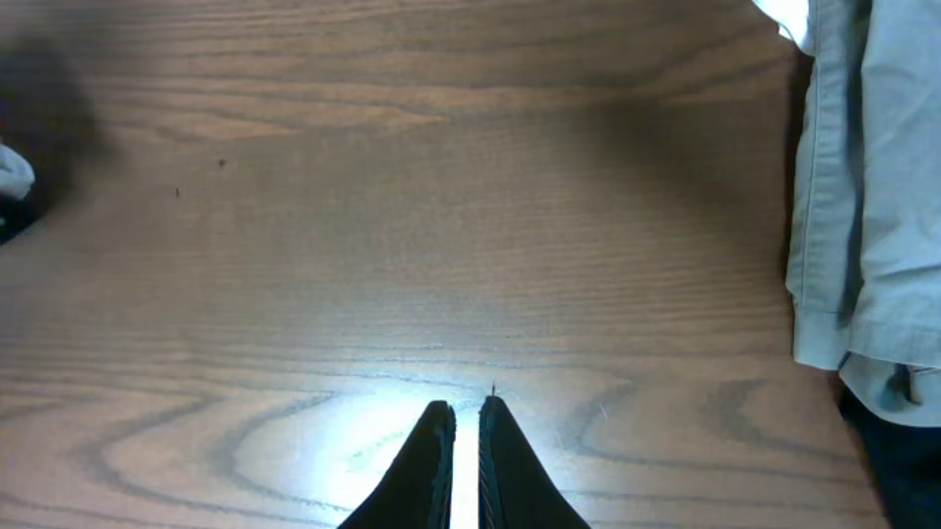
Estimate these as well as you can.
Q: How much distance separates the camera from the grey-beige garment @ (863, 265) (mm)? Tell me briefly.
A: Roughly 253 mm from the viewpoint.
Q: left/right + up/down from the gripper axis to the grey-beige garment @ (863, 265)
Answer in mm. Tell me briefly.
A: You'd move 212 mm to the right and 35 mm down.
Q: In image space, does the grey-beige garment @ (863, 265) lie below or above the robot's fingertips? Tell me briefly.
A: The grey-beige garment @ (863, 265) appears above the robot's fingertips in the photo.
